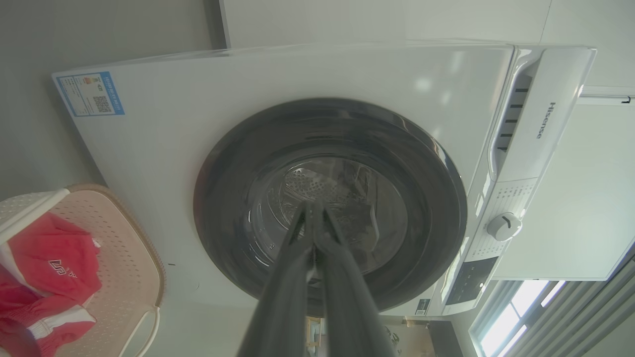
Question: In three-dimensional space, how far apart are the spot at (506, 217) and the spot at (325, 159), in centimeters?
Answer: Best guess: 36.4 cm.

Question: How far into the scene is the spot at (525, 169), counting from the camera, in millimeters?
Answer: The spot at (525, 169) sits about 412 mm away.

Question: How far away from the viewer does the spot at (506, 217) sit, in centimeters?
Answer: The depth is 45.8 cm.

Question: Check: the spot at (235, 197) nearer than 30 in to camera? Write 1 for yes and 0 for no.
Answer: 1

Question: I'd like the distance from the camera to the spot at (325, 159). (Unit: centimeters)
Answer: Its depth is about 43.6 cm.

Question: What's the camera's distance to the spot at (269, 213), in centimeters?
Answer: About 49.1 cm.

